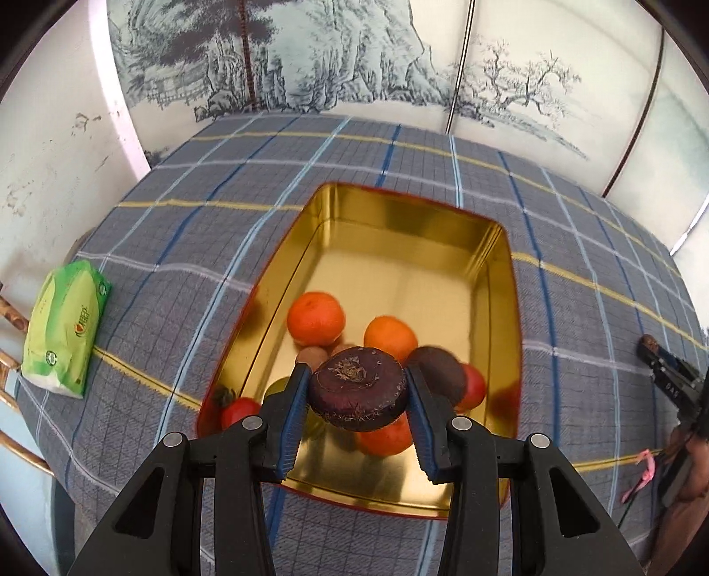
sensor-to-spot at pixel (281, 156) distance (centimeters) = 35.5
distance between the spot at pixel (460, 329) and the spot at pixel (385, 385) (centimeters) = 13.5
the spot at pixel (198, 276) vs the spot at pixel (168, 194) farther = spot at pixel (168, 194)
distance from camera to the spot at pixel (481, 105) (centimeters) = 45.8
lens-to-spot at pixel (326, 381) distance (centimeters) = 10.2
